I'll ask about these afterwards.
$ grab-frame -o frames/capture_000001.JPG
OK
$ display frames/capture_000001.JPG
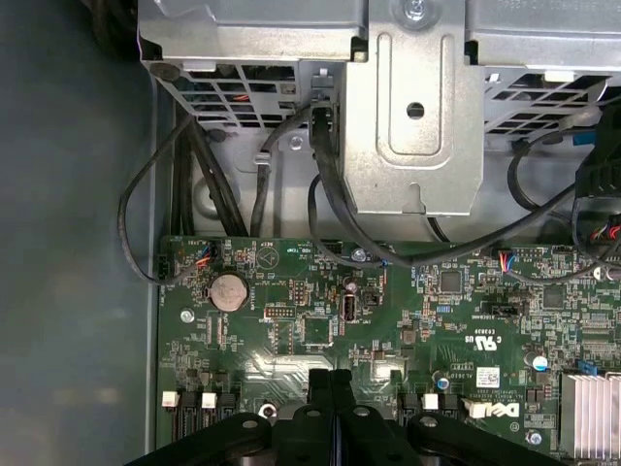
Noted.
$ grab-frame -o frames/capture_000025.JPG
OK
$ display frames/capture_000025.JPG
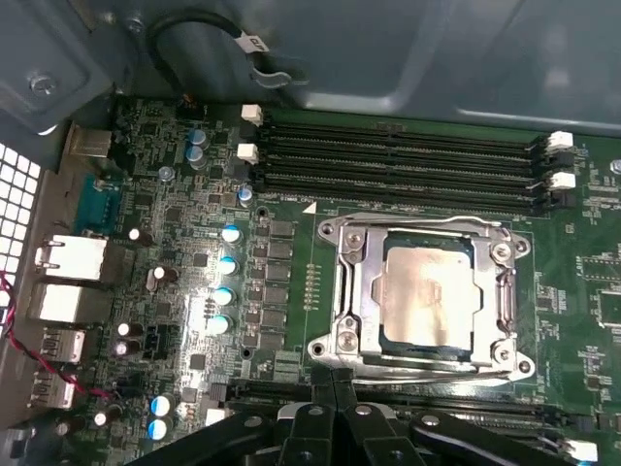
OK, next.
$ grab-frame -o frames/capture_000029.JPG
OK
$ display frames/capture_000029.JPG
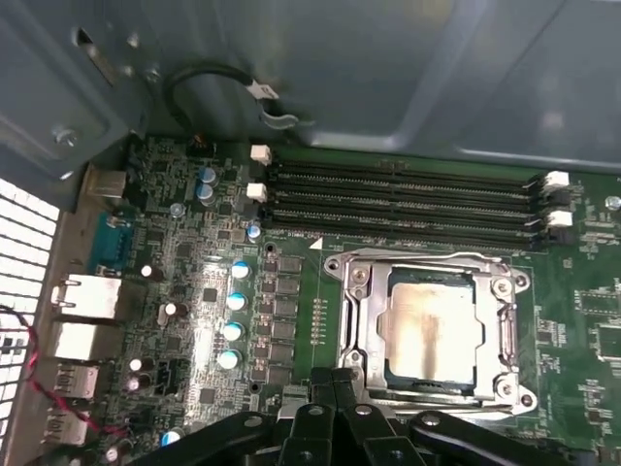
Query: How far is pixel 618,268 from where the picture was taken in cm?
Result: 19.4 centimeters.
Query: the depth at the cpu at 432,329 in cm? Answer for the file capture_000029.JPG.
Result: 17.7 centimeters.
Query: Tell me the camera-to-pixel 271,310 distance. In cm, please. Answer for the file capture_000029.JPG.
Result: 18.5 centimeters.
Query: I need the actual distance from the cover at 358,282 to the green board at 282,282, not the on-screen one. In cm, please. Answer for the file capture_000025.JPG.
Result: 3.5 centimeters.
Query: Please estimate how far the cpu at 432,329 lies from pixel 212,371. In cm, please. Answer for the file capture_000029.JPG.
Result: 10.4 centimeters.
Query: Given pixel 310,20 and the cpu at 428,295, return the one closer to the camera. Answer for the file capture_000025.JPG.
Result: Pixel 310,20.
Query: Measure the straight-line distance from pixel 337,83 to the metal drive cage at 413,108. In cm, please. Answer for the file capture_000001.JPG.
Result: 3.1 centimeters.
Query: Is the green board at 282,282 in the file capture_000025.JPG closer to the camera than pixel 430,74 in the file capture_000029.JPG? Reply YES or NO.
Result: NO.
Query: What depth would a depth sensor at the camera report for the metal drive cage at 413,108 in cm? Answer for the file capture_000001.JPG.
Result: 13.7 centimeters.
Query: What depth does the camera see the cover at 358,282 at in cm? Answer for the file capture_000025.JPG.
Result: 17.5 centimeters.
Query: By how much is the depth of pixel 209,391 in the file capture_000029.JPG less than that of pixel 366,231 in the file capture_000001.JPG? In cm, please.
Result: 5.0 centimeters.
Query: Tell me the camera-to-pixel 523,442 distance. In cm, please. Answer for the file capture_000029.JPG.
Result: 17.2 centimeters.
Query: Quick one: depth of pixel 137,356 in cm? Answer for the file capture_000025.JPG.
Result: 17.2 centimeters.
